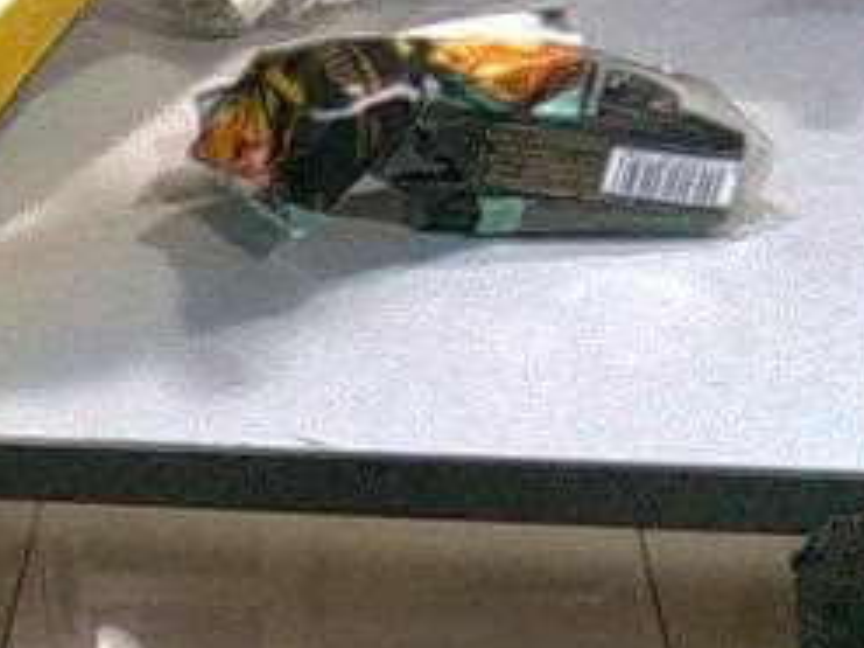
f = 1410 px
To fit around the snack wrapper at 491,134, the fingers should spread 1.7 inches.
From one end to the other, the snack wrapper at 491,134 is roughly 4.5 inches.
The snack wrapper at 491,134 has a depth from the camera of 11.1 inches.
